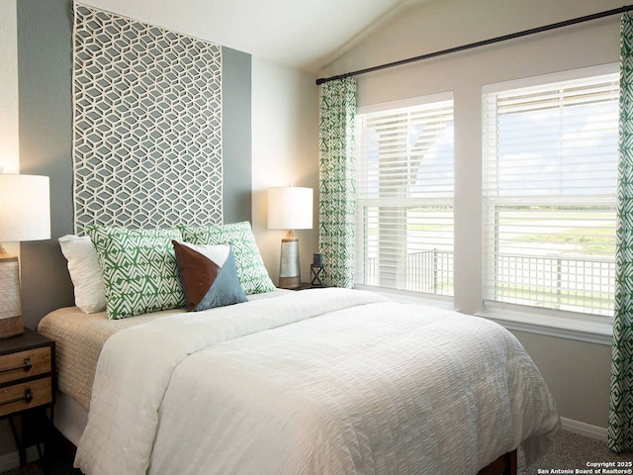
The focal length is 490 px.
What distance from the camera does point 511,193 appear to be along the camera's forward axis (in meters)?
3.32

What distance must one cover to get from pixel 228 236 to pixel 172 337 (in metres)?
1.30

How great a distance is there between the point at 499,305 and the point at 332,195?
62.6 inches

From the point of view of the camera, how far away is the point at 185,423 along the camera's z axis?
1.66 m

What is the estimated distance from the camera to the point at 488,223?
3.42 m

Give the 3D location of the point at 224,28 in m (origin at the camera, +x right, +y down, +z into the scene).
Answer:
(-0.65, -1.46, 3.42)

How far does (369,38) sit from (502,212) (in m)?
1.80

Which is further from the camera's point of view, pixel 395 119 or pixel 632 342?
pixel 395 119

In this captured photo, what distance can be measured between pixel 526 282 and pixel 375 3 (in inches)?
89.0

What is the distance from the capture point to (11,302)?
234 cm

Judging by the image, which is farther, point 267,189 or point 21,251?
point 267,189

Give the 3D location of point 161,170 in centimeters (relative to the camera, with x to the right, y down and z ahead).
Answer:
(-102, -44, 324)

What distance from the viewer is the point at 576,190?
3043 mm

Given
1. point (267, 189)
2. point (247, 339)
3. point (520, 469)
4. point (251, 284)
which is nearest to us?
point (247, 339)

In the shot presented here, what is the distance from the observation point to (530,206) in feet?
10.6

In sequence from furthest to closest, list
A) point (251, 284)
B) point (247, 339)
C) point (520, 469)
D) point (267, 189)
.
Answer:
1. point (267, 189)
2. point (251, 284)
3. point (520, 469)
4. point (247, 339)

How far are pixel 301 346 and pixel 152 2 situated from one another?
235 centimetres

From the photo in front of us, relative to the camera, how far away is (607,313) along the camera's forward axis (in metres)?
2.94

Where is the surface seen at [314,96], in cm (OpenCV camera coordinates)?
(-2, -126, 436)

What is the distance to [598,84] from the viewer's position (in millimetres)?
2943

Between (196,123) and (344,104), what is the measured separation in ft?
4.25

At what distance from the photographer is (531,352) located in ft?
10.4

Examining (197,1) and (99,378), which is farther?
(197,1)
